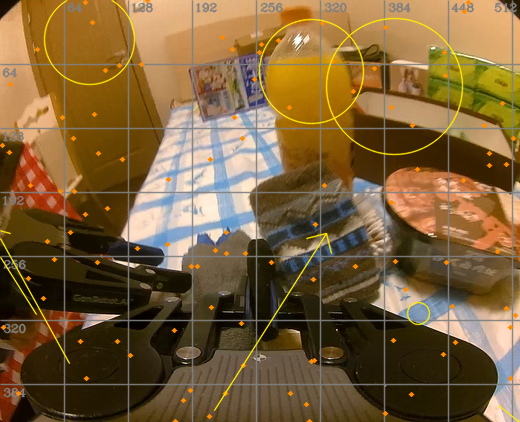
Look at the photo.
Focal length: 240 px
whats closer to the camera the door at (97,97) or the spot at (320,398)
The nearer one is the spot at (320,398).

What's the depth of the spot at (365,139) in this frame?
It's about 336 millimetres away.

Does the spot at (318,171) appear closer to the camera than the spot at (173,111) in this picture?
Yes

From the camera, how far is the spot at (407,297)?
212 millimetres or so.

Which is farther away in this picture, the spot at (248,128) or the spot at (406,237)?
I'd go with the spot at (248,128).

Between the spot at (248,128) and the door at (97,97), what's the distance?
Around 1474 millimetres, point to point.

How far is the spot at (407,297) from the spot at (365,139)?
~242 millimetres

